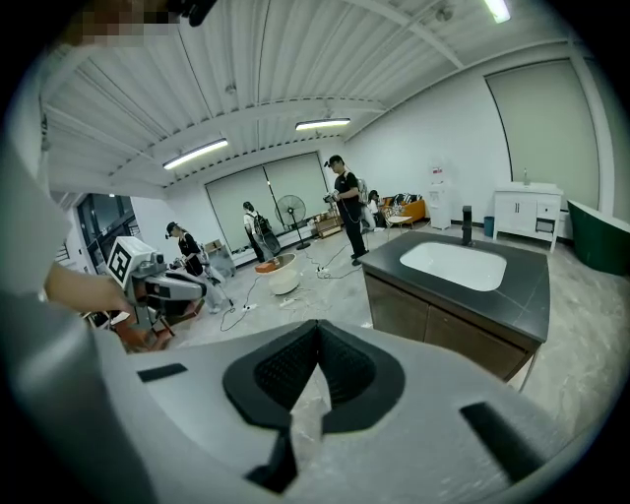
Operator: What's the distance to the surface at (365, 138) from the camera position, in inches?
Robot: 140.9in
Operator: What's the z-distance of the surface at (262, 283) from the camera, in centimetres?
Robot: 273.7cm
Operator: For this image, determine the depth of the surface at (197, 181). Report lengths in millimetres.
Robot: 3343mm
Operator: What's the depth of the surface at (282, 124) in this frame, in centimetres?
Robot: 266.5cm
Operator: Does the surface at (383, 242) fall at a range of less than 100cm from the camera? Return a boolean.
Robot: False
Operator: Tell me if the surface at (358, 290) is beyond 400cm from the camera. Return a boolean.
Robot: False
